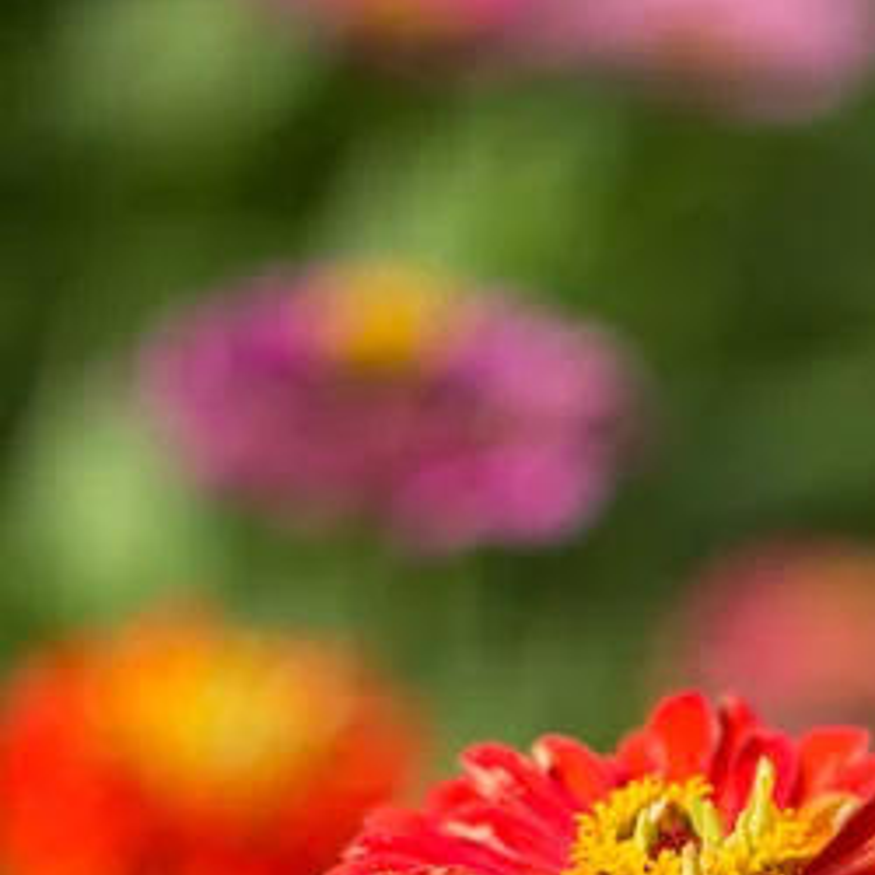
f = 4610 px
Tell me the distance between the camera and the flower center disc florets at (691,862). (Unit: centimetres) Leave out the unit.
41.6
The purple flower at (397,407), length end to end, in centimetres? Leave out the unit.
6.9
